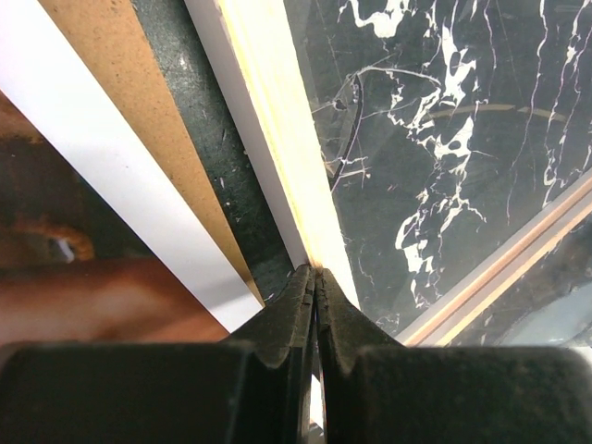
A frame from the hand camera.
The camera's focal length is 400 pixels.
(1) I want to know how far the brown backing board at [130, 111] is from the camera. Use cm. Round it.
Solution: About 10cm.
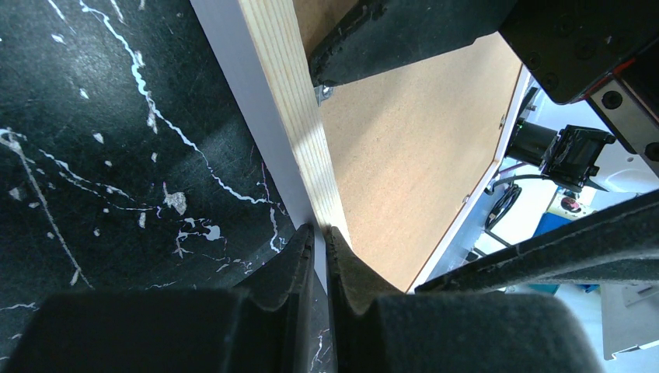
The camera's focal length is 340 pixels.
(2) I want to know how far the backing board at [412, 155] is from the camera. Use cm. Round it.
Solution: About 22cm.
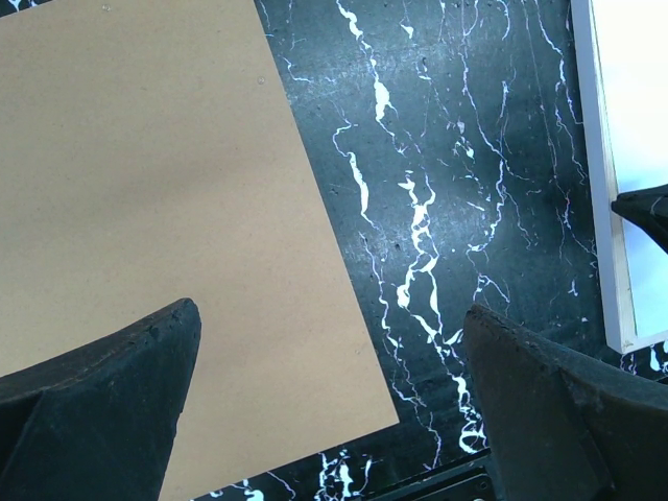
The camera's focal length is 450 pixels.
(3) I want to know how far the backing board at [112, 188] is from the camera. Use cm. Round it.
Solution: About 33cm.
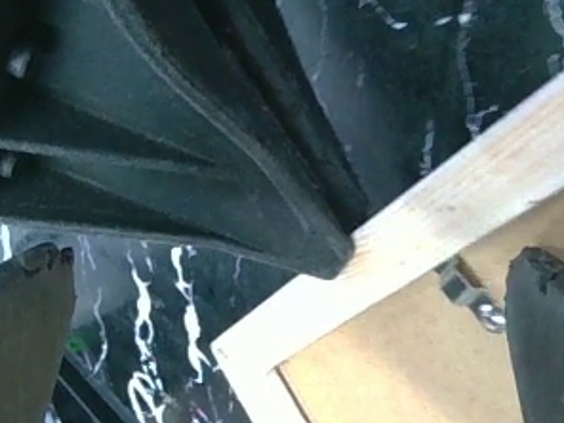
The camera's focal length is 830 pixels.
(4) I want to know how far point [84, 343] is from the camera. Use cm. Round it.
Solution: About 40cm.
